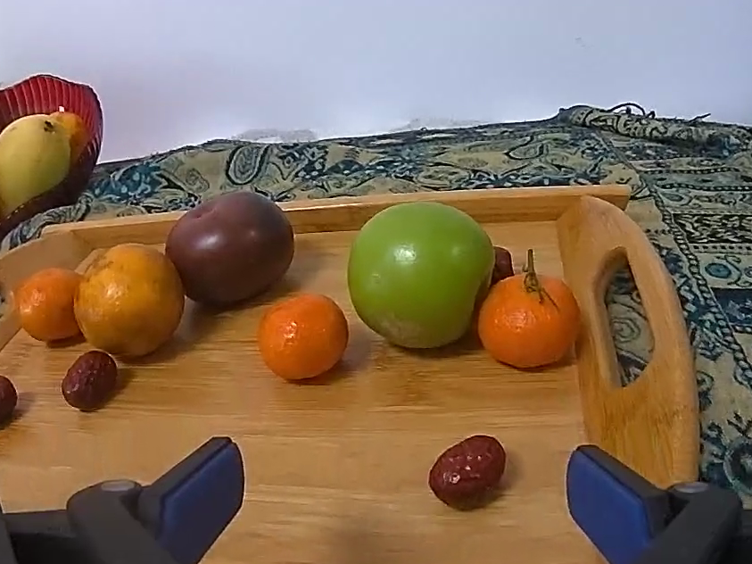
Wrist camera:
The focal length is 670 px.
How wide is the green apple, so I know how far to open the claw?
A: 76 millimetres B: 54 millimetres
B
